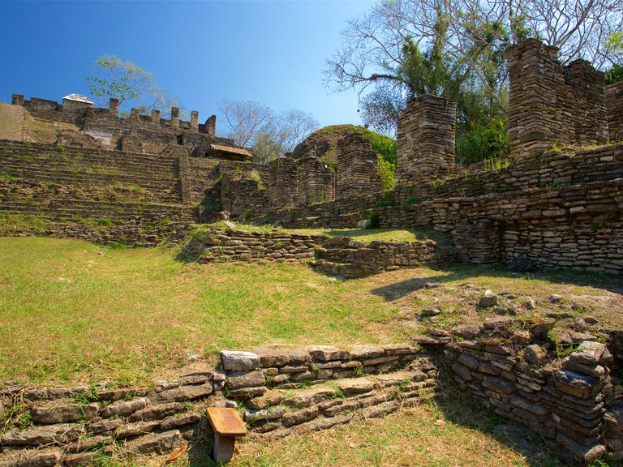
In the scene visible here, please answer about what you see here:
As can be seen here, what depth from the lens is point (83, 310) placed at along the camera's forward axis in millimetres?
5277

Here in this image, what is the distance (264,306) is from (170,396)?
3.18 meters

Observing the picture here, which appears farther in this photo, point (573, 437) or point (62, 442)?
point (573, 437)

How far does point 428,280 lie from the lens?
7.68 metres

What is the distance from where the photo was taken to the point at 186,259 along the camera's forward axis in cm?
977

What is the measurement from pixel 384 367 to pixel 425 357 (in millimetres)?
653

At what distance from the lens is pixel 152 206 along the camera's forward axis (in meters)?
20.4

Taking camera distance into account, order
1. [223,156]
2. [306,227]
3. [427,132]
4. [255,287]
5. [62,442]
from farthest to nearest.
[223,156]
[306,227]
[427,132]
[255,287]
[62,442]

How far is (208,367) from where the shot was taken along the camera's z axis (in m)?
4.06

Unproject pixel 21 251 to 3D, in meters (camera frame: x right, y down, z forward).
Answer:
(-8.07, 0.51, 11.36)

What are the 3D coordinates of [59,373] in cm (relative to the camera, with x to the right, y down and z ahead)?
(-217, 120, 351)

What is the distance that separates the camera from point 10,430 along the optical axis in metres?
3.02

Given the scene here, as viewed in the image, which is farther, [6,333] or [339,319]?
[339,319]

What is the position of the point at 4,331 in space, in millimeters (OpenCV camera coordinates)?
(-3217, 1025, 4280)

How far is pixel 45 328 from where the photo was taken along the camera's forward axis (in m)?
4.46

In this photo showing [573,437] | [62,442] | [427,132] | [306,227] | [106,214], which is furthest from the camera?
[106,214]

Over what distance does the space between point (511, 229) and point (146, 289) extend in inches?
294

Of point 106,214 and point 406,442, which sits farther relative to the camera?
point 106,214

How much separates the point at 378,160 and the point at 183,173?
45.5 ft

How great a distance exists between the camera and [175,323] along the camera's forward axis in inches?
203

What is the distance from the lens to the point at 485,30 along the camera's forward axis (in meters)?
24.1

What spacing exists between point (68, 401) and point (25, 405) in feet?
0.94

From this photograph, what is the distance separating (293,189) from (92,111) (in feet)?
100
